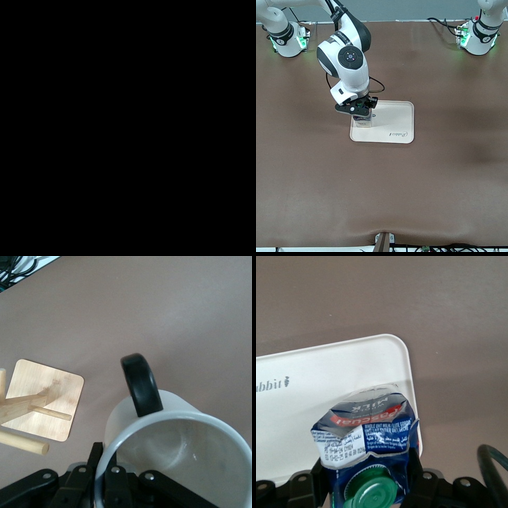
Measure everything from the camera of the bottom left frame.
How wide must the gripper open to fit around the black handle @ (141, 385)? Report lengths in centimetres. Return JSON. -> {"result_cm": 1.6}
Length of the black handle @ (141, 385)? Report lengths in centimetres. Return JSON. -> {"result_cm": 3.9}
